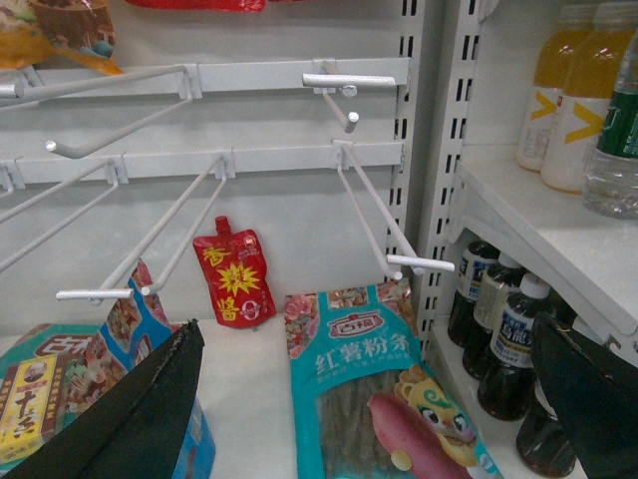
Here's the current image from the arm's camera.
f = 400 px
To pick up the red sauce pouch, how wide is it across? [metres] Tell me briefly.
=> The red sauce pouch measures 0.091 metres across.
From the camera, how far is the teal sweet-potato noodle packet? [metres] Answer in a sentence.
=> The distance between the lens and the teal sweet-potato noodle packet is 0.442 metres.
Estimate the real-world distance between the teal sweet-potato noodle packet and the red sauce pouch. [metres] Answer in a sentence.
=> The vector from the teal sweet-potato noodle packet to the red sauce pouch has a length of 0.275 metres.
